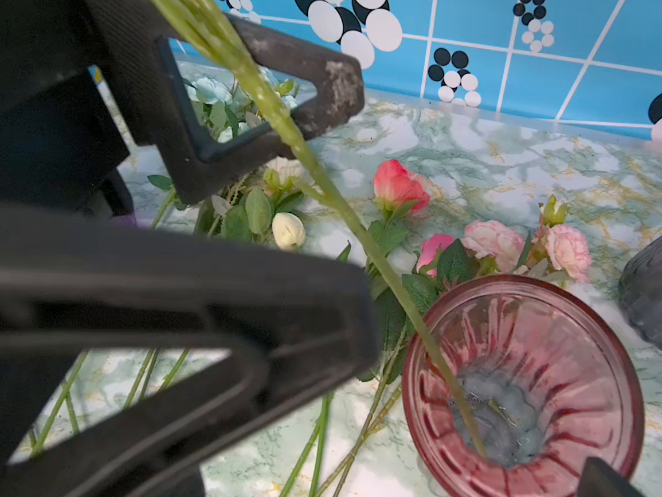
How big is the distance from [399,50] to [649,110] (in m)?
0.347

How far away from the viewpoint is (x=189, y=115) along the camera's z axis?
136 millimetres

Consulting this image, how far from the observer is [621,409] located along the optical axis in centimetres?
14.3

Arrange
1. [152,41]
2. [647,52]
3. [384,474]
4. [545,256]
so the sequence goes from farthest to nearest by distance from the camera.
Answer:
[647,52] > [545,256] > [384,474] > [152,41]

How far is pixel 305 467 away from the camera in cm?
34.9

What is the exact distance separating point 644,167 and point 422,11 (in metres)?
0.343

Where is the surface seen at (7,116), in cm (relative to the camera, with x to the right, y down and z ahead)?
(-7.3, -2.8, 10.0)

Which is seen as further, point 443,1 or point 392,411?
point 443,1

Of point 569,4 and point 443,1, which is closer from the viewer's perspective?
point 569,4

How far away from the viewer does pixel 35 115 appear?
0.107 m

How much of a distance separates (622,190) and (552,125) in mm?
129

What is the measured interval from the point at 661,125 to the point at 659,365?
0.319 meters

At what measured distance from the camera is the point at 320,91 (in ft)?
0.422

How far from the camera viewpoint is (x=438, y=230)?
0.453 m

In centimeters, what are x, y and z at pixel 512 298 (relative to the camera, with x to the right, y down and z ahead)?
(9.0, 2.3, 17.8)

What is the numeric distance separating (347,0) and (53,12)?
1.726 feet

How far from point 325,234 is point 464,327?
310mm

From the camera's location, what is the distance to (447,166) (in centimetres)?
50.0

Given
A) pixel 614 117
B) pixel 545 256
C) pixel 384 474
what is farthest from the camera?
pixel 614 117

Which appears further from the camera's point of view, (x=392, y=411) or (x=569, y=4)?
(x=569, y=4)

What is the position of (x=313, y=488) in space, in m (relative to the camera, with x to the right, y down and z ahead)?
(-0.013, 0.197, 0.336)

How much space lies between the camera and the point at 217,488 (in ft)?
1.166

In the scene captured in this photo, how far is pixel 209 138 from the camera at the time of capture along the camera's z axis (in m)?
0.146
